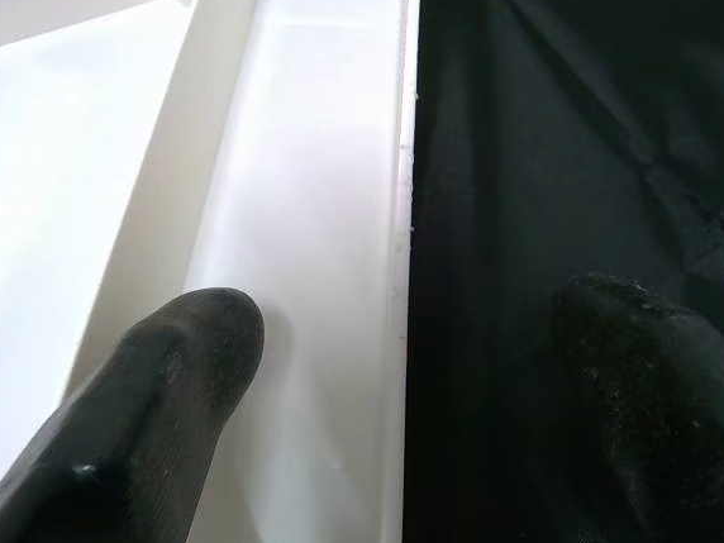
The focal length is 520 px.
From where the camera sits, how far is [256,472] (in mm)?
102

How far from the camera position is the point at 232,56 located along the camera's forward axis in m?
0.162

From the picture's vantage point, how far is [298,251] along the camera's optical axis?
12.9 centimetres

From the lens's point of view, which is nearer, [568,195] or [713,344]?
[713,344]

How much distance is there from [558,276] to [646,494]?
60 millimetres

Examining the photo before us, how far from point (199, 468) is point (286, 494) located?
0.030m

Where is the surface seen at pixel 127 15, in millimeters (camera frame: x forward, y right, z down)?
(190, -88, -96)

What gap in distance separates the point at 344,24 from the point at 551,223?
0.098 m

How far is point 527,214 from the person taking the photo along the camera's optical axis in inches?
5.16

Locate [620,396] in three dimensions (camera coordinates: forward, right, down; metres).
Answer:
(0.076, 0.038, 0.019)

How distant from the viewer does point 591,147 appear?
140 mm

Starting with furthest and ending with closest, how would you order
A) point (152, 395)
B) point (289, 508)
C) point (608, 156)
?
point (608, 156) > point (289, 508) > point (152, 395)

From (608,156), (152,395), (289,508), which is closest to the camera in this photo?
(152,395)

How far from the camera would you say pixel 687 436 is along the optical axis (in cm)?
6.2

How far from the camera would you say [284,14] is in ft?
0.582

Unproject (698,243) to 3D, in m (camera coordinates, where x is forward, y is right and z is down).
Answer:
(0.122, 0.080, -0.007)

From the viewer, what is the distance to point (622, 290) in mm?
85

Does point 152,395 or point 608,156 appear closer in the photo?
point 152,395

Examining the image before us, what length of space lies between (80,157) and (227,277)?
0.243ft

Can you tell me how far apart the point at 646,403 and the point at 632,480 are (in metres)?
0.012

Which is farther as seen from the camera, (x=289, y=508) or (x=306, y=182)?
(x=306, y=182)

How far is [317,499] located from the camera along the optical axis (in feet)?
0.321

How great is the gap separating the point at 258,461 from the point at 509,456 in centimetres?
4.9
